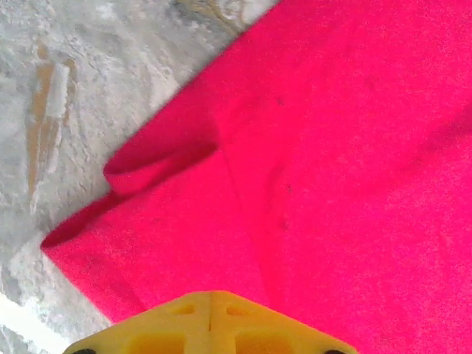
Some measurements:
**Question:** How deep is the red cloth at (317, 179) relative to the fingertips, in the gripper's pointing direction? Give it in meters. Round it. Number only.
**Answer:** 0.10

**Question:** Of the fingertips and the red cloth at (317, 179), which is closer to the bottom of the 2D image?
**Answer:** the fingertips

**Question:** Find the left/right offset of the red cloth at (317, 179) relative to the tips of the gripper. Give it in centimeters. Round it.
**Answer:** 5 right

